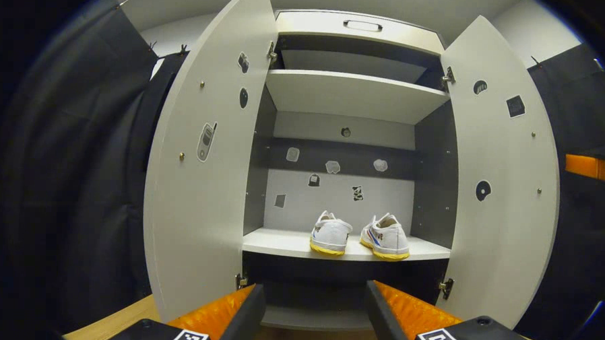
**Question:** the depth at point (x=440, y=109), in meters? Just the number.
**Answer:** 0.514

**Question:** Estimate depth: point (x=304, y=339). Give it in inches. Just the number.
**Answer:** 16.5

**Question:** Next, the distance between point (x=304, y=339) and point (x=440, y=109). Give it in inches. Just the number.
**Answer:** 33.1

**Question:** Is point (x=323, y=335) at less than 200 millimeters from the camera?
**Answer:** No

